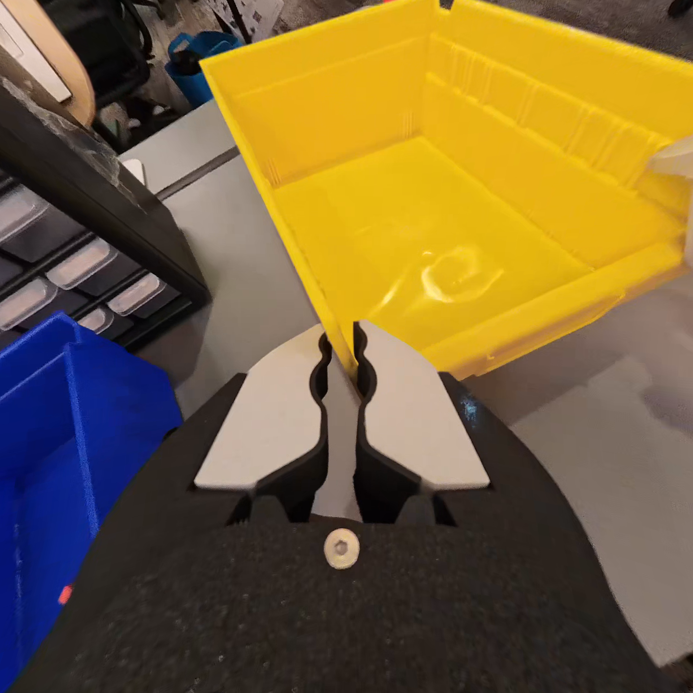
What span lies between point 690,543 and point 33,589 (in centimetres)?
46.7

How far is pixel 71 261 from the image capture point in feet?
0.735

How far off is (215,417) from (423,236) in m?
0.226

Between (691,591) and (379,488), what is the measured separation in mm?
207

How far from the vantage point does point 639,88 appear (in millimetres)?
148

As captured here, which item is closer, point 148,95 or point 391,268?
point 391,268

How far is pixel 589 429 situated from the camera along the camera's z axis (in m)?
0.187

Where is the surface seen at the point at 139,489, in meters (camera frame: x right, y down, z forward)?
(-0.044, 0.030, 0.062)

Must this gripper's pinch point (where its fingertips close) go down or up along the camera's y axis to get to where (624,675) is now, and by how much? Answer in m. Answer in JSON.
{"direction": "down", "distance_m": 0.054}

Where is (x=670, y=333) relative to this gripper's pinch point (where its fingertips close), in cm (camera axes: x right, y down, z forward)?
(21.8, 0.1, 5.1)

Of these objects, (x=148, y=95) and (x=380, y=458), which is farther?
(x=148, y=95)

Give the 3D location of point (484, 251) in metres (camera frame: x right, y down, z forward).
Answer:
(0.111, -0.076, 0.233)

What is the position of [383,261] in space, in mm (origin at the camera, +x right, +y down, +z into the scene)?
(30, -70, 240)

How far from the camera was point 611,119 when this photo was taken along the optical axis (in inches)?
6.43

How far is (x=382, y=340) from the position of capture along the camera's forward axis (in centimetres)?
11.0

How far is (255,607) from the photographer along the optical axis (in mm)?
43

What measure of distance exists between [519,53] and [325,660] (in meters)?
0.310

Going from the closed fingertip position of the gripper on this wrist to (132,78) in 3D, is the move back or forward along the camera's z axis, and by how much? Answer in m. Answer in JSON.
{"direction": "forward", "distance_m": 1.184}

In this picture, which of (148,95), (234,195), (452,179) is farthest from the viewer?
(148,95)

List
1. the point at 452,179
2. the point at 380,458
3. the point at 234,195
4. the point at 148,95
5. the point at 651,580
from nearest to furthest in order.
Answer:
the point at 380,458, the point at 651,580, the point at 452,179, the point at 234,195, the point at 148,95

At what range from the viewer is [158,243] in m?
0.267

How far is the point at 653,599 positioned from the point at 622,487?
5.3 cm

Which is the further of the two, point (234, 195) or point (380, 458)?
point (234, 195)

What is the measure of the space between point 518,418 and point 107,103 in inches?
81.46

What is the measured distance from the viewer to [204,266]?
1.108 ft

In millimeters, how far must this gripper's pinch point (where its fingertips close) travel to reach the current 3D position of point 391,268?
113

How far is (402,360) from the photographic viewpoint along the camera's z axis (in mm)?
100
